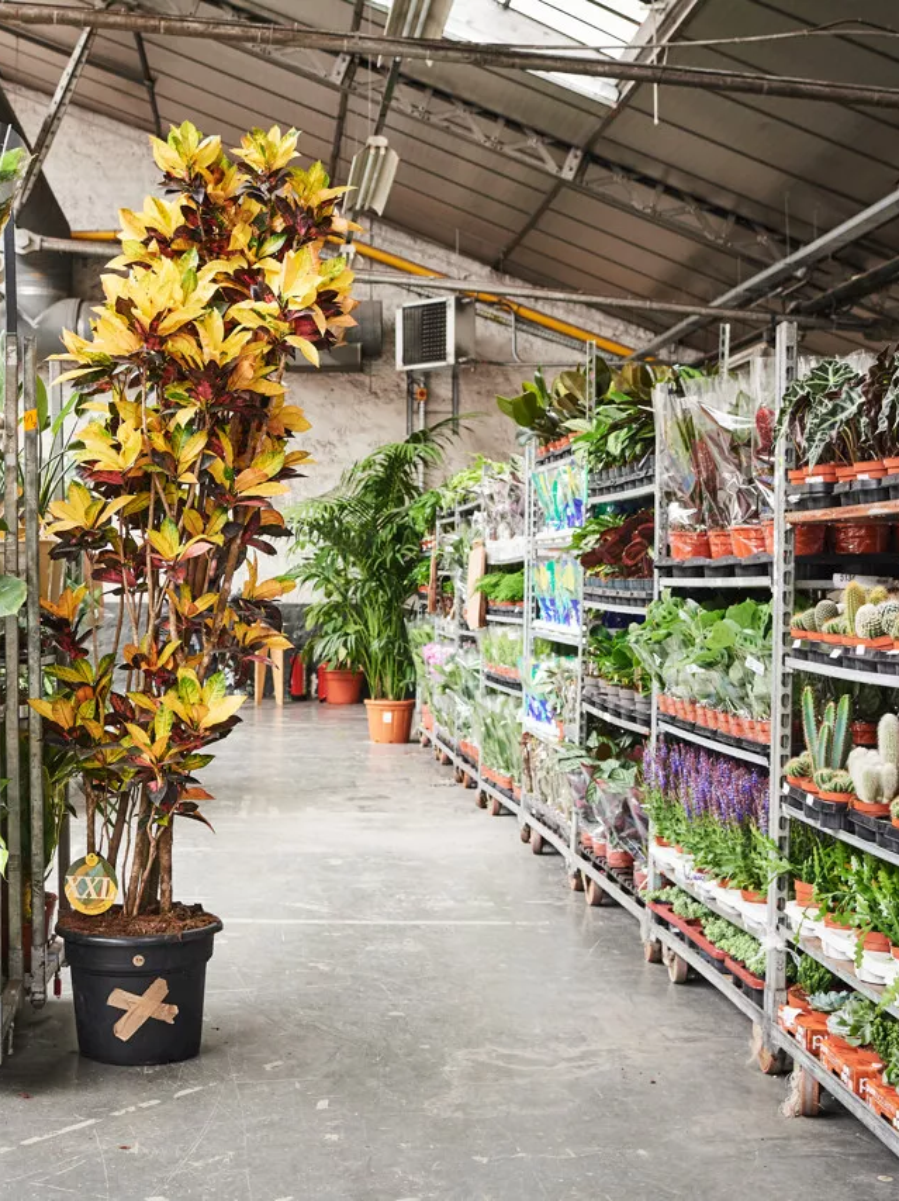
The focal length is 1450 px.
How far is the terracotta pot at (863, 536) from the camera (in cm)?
385.2
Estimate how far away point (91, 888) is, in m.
3.703
